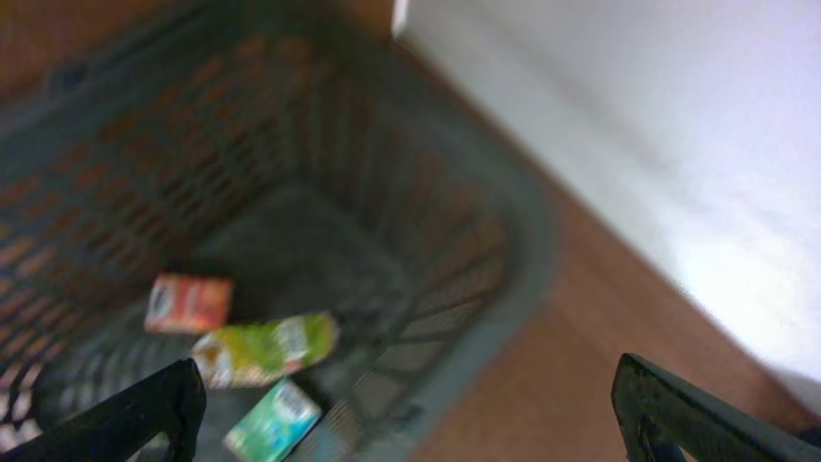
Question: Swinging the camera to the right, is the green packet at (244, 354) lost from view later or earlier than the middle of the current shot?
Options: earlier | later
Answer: earlier

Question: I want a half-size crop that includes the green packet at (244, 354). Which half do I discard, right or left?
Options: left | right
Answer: right

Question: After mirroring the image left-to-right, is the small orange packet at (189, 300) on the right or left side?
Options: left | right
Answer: right

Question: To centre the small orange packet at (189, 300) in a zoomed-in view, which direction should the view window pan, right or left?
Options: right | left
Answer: left

